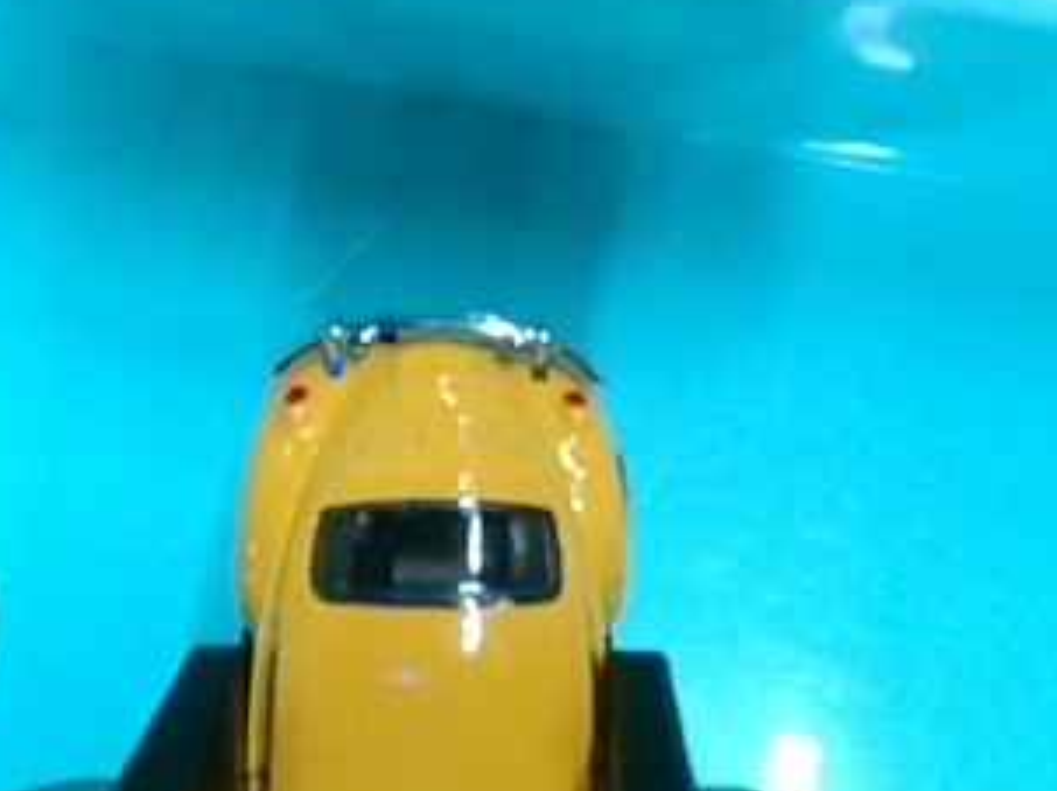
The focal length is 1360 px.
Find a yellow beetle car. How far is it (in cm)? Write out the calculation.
Pixel: (432, 495)
Opposite edges: (249, 689), (596, 699)
Size in the image = √((596 − 249)² + (699 − 689)²) = 347 px
Physical size ≈ 3.7 cm
Distance = focal length × physical size ÷ size in the image = 1360 × 3.7 ÷ 347 = 14.5 cm
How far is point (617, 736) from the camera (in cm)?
13.7
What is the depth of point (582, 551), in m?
0.15
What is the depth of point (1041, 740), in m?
0.23
